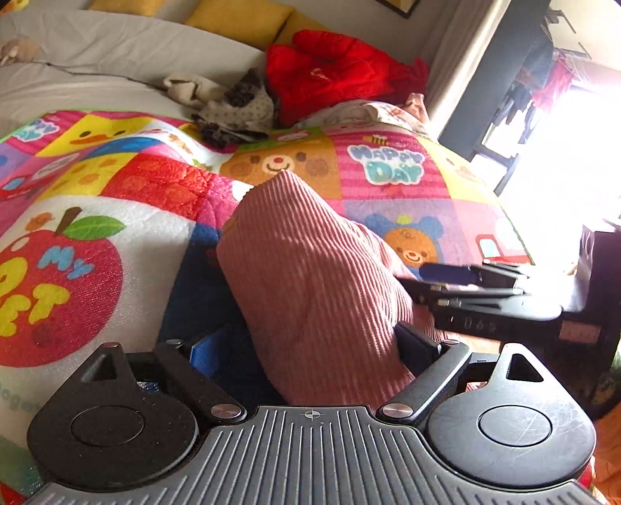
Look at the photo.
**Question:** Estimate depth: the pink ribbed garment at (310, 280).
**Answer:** approx. 13.3 cm

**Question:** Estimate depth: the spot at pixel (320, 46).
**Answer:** approx. 81.3 cm

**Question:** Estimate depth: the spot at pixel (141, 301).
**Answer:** approx. 14.2 cm

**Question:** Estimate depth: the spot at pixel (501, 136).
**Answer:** approx. 238.1 cm

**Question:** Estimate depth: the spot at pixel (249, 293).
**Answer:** approx. 14.2 cm

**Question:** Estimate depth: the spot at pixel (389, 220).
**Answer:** approx. 43.2 cm

